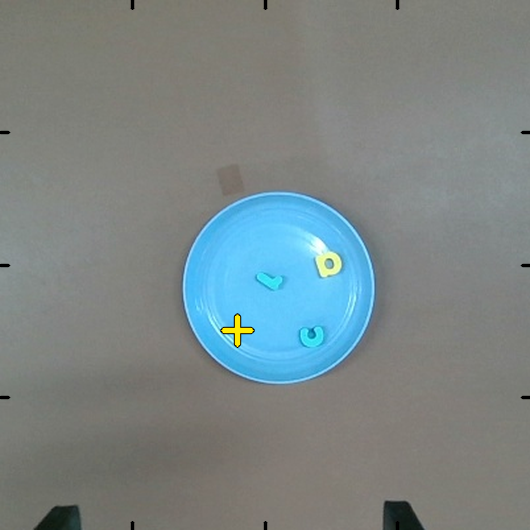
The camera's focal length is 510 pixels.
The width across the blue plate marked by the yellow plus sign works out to 20 centimetres.
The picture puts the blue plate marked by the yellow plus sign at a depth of 55 centimetres.
